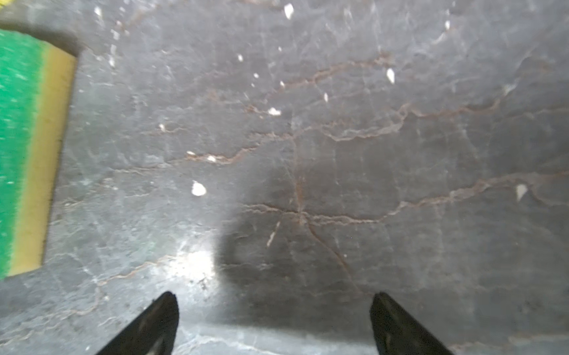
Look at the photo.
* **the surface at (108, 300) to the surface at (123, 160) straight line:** 76mm
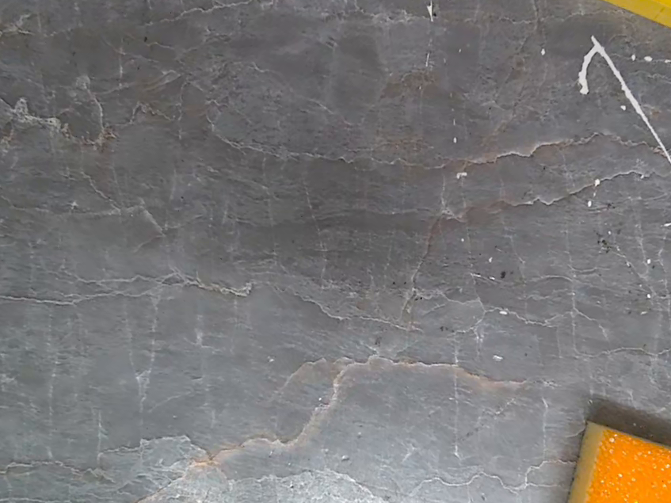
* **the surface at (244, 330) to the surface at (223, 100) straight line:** 90mm
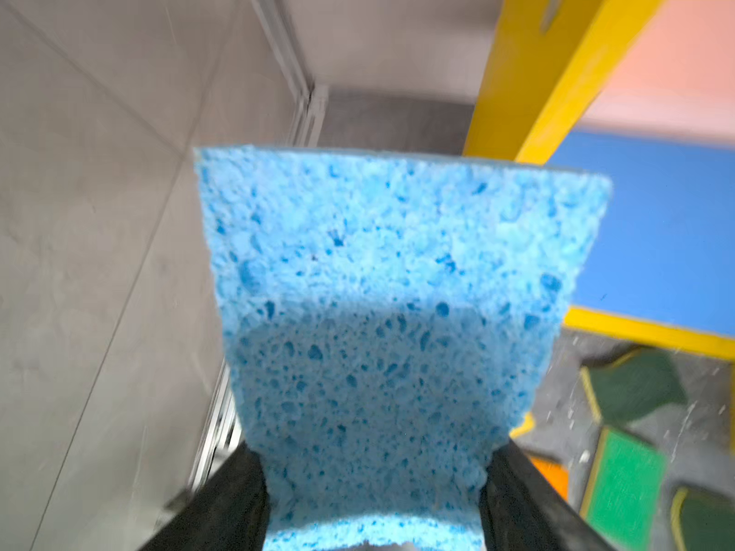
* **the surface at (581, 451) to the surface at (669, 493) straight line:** 108mm
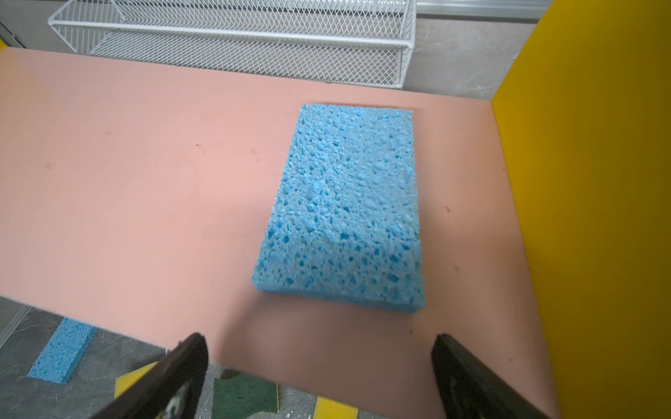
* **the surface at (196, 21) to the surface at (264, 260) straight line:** 398mm
